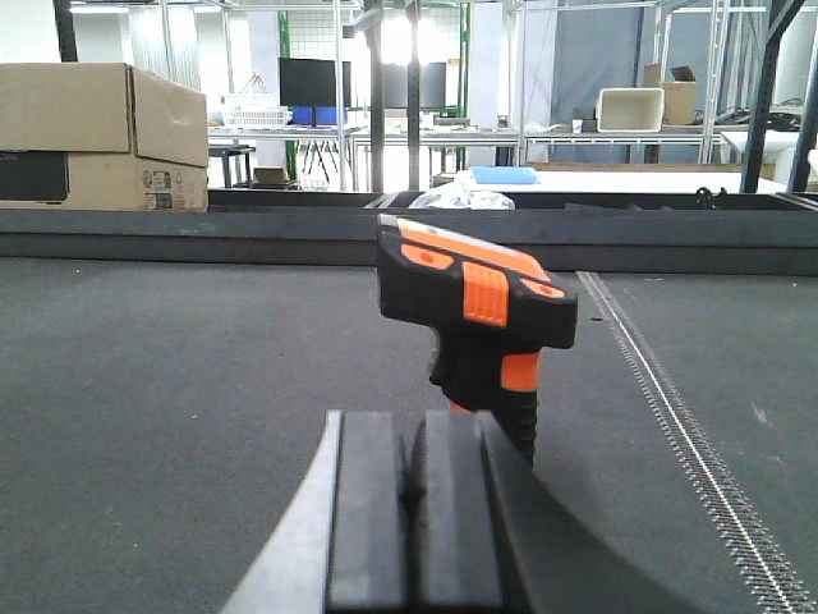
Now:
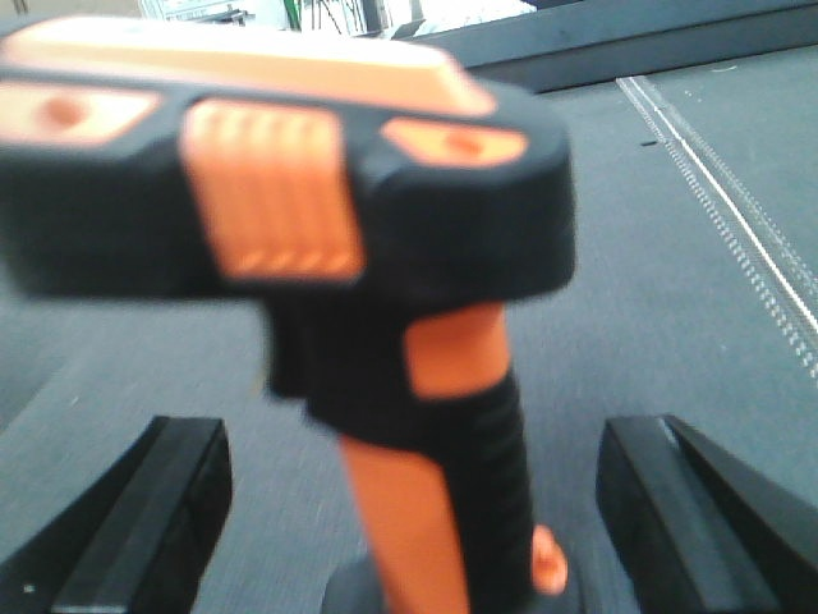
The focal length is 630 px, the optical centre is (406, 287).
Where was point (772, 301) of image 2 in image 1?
[664, 422]
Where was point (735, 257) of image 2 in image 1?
[645, 396]
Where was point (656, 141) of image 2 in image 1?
[601, 318]
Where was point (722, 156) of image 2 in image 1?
[645, 336]
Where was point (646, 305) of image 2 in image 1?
[588, 414]
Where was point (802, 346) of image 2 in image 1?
[677, 447]
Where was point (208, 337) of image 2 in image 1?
[287, 392]
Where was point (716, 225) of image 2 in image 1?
[636, 376]
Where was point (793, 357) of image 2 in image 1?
[671, 451]
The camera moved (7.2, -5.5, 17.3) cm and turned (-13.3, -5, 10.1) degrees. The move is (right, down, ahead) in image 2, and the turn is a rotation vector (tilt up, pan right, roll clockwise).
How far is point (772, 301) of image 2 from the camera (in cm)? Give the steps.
In image 1: (664, 422)
Lens distortion: small
With the camera's turn undone = (664, 422) rotated by (13.3, 5, -10.1) degrees = (734, 224)
Parallax in y = 224 - 301 = -77 px
Pixels from centre = 224 - 287 = -63 px
Depth = (focal length * move down - pixels from centre * move ahead) / parallax = (630 * (-5.5) - (-63) * 17.3) / (-77) = (-3465 - (-1089.9)) / (-77) = -2375.1 / (-77) = 30.8 cm
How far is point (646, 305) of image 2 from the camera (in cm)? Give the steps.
In image 1: (588, 414)
Lens distortion: small
With the camera's turn undone = (588, 414) rotated by (13.3, 5, -10.1) degrees = (653, 229)
Parallax in y = 229 - 305 = -76 px
Pixels from centre = 229 - 287 = -58 px
Depth = (focal length * move down - pixels from centre * move ahead) / parallax = (630 * (-5.5) - (-58) * 17.3) / (-76) = (-3465 - (-1003.4)) / (-76) = -2461.6 / (-76) = 32.4 cm
